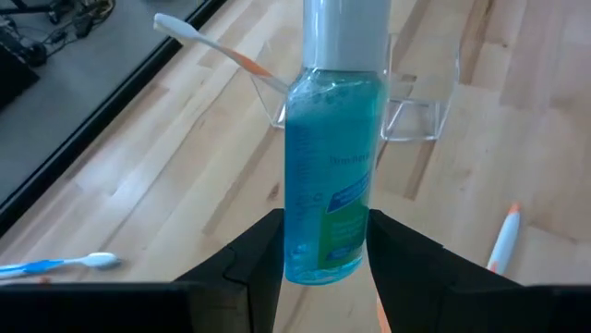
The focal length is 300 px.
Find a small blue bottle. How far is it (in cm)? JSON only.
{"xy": [335, 104], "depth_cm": 7.7}
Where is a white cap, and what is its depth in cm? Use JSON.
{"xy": [345, 23], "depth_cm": 7.1}
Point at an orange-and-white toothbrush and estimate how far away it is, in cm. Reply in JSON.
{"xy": [500, 259], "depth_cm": 22.9}
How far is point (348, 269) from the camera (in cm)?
9.9
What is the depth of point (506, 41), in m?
0.350
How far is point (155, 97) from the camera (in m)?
0.424
